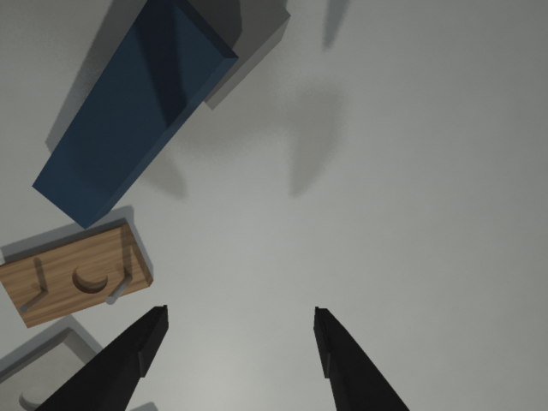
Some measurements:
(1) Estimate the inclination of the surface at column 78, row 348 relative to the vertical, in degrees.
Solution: 1°
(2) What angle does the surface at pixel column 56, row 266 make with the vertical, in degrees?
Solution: 90°
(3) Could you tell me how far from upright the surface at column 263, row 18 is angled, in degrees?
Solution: 90°
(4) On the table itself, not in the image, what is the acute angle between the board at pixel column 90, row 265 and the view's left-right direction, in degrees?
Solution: 18°
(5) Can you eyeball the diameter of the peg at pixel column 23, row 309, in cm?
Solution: 0.5 cm
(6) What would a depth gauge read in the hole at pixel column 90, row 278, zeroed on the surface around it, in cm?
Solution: 0.7 cm
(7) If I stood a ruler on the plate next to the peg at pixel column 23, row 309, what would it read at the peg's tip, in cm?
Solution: 2.5 cm
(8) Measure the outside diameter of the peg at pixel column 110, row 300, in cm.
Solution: 0.6 cm
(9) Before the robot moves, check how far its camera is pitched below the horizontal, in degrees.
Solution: 77°
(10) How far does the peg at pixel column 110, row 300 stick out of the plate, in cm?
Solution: 3.6 cm
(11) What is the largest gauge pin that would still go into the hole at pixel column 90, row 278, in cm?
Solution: 2.7 cm
